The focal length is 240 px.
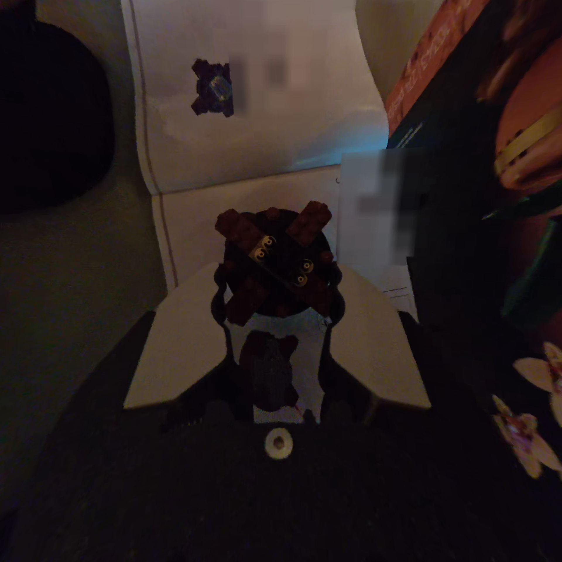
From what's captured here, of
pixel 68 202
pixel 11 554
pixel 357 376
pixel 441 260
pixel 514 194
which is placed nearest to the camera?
pixel 11 554

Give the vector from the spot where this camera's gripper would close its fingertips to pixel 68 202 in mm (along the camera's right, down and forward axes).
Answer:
(-153, -47, 28)

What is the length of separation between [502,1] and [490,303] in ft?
0.384

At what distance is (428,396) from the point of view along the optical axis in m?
0.062

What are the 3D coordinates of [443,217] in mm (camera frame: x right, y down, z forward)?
(91, -36, 132)

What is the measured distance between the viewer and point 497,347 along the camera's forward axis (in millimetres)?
112

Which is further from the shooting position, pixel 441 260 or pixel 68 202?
pixel 68 202

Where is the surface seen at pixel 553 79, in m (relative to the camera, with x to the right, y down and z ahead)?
(0.087, -0.065, 0.076)

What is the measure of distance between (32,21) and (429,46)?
0.252 meters

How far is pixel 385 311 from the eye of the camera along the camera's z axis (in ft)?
0.294

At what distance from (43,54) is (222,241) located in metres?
0.175

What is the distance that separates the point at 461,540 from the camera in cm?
3.8

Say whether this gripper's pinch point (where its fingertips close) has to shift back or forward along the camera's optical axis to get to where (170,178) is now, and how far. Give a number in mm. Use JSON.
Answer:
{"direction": "forward", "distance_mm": 27}

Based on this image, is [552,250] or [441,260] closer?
[552,250]

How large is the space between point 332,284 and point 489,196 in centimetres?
7.8

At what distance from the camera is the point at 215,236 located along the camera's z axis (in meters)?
0.173

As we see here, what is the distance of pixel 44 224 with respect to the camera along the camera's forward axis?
0.558 feet

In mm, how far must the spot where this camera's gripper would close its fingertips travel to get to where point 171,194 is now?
100

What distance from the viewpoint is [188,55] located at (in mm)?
178

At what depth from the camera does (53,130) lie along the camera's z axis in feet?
0.527

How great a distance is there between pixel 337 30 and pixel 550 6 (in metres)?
0.159

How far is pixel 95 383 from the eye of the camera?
6.5 centimetres

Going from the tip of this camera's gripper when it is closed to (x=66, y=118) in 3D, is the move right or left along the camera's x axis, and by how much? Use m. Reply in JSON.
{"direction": "left", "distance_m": 0.146}

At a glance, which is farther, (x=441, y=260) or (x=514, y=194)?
(x=441, y=260)

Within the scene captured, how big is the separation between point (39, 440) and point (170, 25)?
315 mm

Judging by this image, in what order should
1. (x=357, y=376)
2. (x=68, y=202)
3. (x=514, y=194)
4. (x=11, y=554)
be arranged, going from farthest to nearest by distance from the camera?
(x=68, y=202)
(x=514, y=194)
(x=357, y=376)
(x=11, y=554)

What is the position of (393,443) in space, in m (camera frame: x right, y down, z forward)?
(0.024, 0.034, 0.050)
